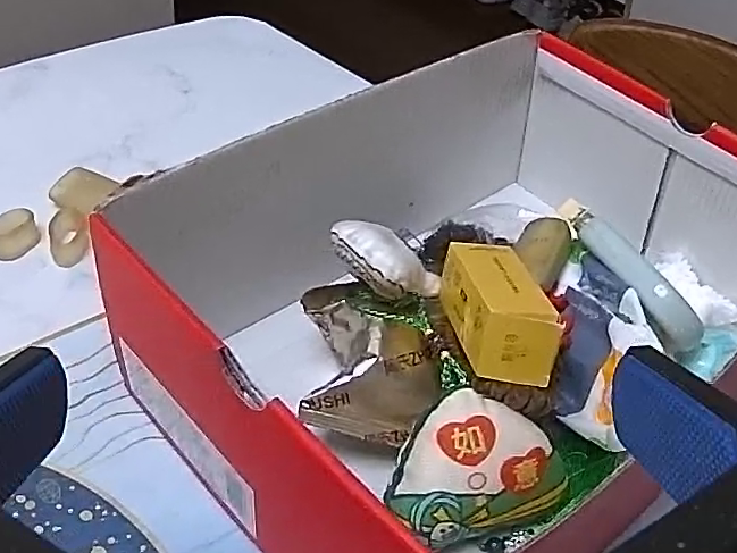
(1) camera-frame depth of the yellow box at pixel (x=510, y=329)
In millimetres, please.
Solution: around 325 millimetres
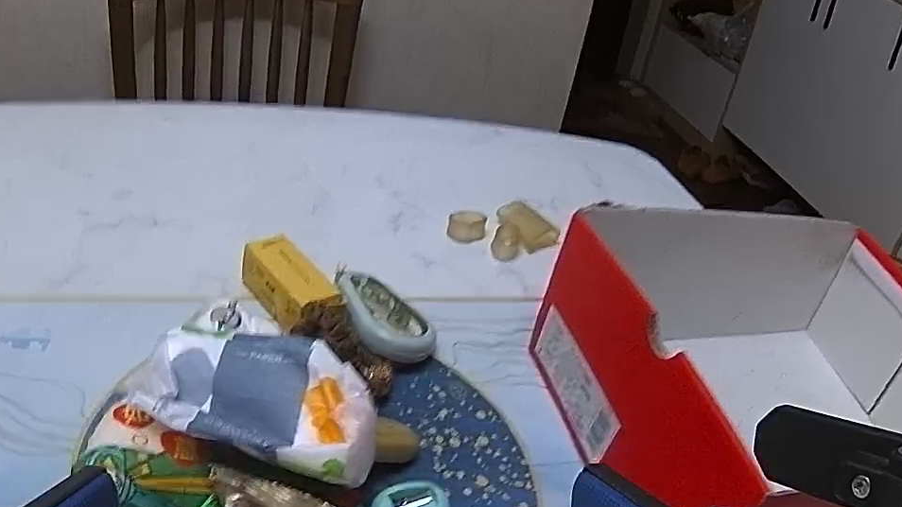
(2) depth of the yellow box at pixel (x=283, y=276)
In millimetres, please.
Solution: around 445 millimetres
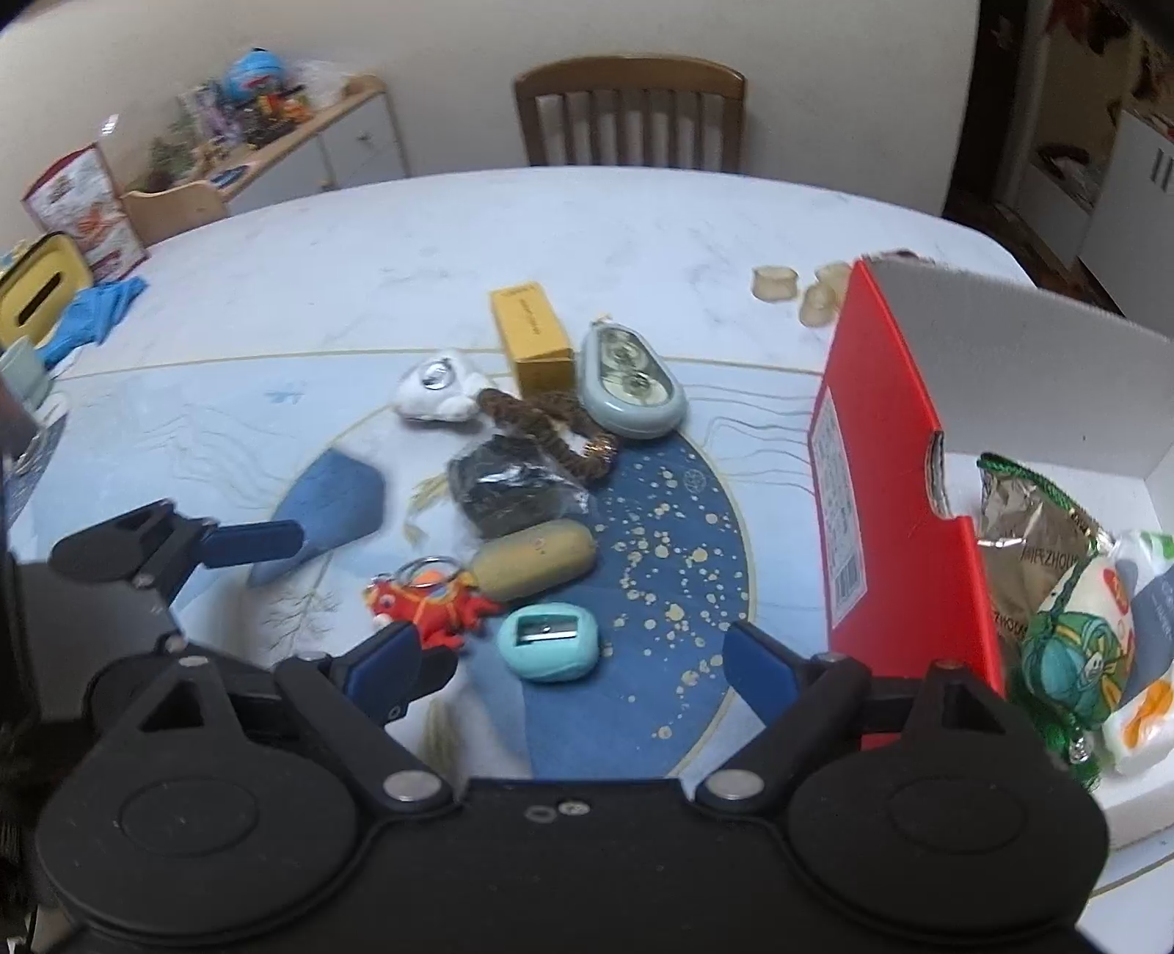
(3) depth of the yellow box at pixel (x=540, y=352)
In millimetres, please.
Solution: around 276 millimetres
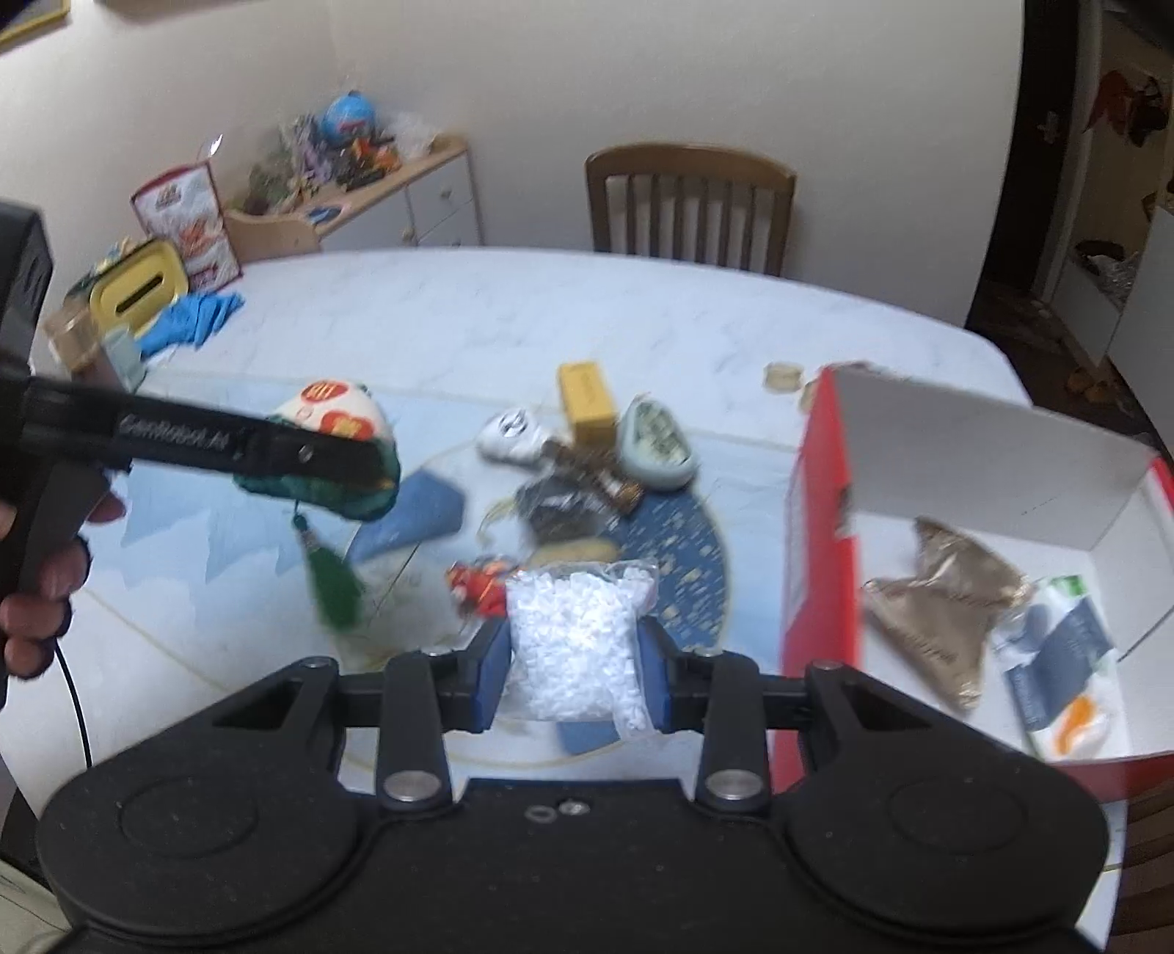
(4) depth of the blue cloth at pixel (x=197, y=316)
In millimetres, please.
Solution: around 599 millimetres
